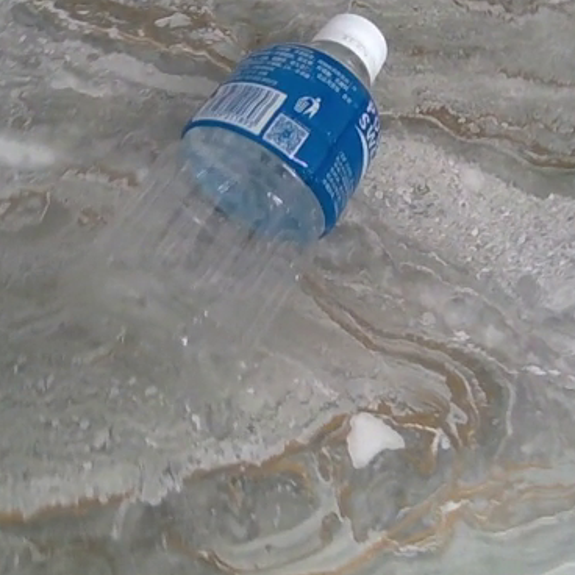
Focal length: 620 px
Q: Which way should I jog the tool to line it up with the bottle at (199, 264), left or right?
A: Left for the bottle at (199, 264).
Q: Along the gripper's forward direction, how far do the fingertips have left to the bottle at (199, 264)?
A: That'd be 14.0 centimeters.
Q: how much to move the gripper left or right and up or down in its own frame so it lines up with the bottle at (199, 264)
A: It's 3.5 centimeters to the left and 5.1 centimeters down.
